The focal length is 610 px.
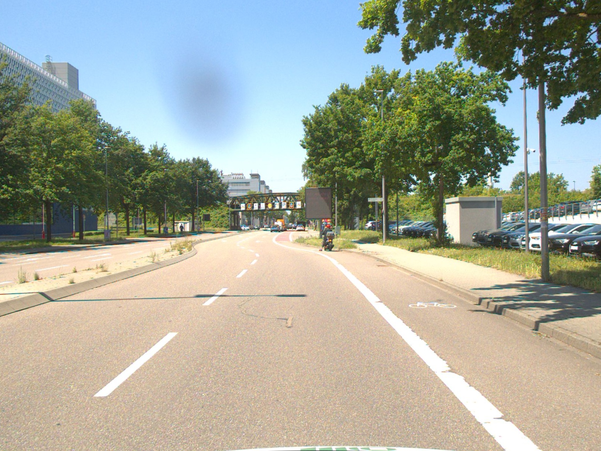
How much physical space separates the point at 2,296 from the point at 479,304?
9102mm

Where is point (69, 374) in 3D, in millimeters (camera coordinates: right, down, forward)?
(-2364, 1459, 6286)

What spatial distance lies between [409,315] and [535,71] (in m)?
6.70

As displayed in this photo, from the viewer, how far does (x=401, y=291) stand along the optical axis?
45.8 feet

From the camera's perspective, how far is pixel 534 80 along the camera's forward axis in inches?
538

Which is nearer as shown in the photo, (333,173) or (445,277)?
(445,277)

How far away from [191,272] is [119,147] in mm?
58917

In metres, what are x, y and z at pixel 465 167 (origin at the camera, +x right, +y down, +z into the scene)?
(7.46, -2.49, 27.24)

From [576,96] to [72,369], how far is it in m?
13.3

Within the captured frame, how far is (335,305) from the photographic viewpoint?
11595 millimetres

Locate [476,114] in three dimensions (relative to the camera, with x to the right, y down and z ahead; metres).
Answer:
(7.98, -4.77, 27.23)

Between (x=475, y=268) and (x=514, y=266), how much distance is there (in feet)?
3.89

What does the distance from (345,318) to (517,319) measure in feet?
9.17

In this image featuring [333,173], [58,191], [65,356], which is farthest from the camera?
[58,191]

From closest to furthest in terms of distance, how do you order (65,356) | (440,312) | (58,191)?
(65,356) < (440,312) < (58,191)

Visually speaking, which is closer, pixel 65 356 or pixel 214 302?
pixel 65 356

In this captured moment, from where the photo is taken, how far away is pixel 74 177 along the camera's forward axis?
61032 mm

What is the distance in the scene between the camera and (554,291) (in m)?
12.0

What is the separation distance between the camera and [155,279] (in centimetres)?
1742

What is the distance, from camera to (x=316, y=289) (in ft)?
47.6

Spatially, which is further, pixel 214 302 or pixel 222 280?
pixel 222 280

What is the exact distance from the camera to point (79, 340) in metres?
8.13

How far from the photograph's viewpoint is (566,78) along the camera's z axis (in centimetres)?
1350
